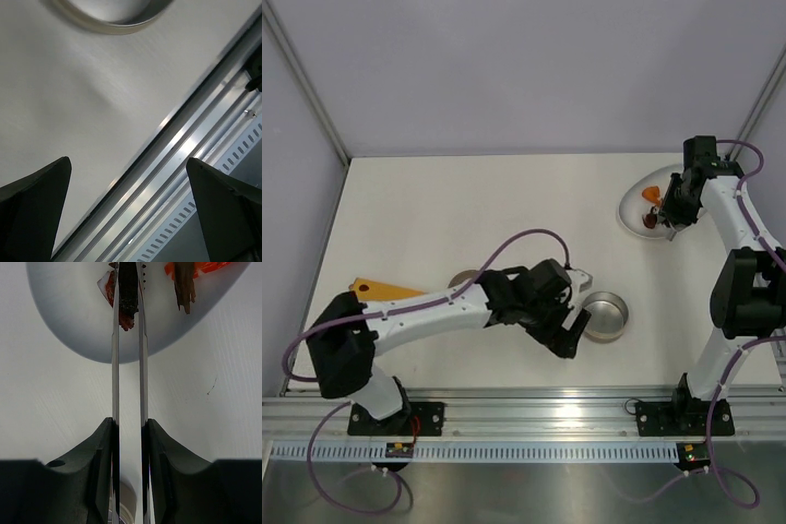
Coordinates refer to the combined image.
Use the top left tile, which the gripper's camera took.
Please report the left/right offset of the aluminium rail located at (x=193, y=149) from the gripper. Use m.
0.08 metres to the right
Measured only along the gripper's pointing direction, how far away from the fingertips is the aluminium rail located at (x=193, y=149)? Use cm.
9 centimetres
